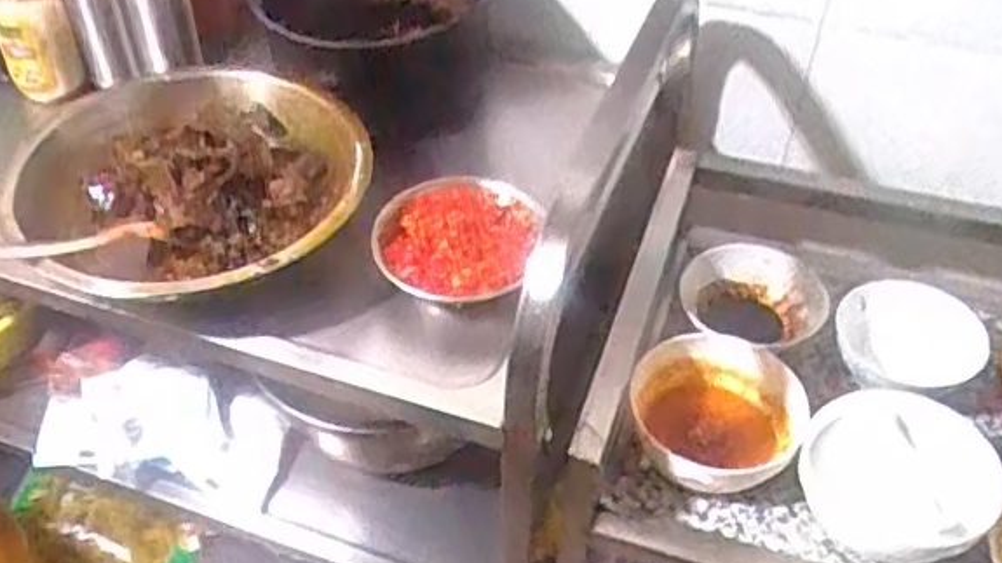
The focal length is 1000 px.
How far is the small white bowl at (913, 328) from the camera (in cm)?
90.0
